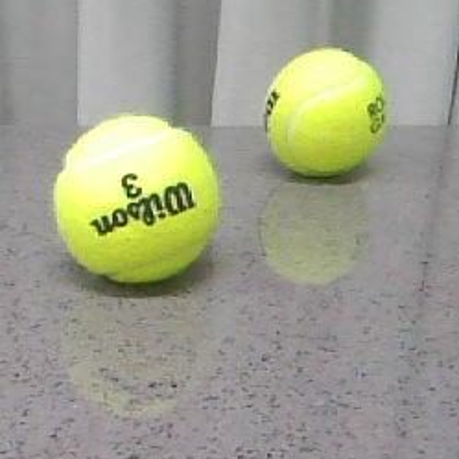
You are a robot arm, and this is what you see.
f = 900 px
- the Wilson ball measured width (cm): 6.8
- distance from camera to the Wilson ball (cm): 35.5
